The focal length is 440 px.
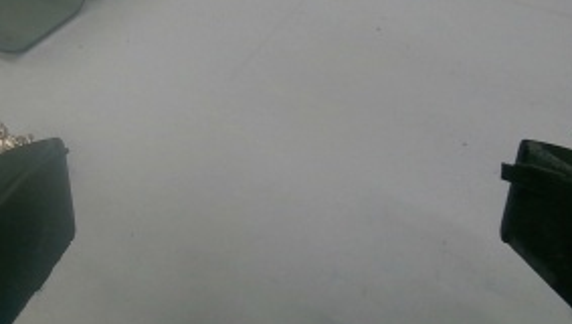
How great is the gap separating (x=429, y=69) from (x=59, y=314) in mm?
174

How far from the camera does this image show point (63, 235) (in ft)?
0.258

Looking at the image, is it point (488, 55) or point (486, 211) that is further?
point (488, 55)

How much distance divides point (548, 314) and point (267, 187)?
0.090m

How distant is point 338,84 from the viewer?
0.620 ft

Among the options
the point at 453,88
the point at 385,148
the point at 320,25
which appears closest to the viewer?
the point at 385,148

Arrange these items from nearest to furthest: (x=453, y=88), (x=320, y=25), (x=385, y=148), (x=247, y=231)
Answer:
(x=247, y=231) → (x=385, y=148) → (x=453, y=88) → (x=320, y=25)

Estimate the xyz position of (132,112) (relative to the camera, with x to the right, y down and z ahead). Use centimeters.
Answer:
(-6.0, -1.9, 16.6)

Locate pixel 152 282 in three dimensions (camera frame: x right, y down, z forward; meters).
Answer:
(-0.038, 0.034, 0.124)

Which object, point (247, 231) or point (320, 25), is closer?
point (247, 231)

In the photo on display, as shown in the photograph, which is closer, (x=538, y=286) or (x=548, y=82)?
(x=538, y=286)

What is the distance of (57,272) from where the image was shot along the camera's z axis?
4.84 inches

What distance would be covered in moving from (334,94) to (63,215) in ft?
0.422

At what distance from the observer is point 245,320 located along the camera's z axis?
121 mm

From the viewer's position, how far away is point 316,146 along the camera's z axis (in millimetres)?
165

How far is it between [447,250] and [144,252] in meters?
0.094

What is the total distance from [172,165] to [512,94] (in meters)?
0.148

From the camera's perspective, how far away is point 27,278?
0.068 metres

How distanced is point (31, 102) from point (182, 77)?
0.061m

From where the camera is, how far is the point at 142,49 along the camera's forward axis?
0.192 m

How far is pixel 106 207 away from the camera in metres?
0.138

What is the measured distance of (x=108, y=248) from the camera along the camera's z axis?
5.10 inches

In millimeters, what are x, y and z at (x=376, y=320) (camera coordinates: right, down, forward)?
(25, 44, 126)
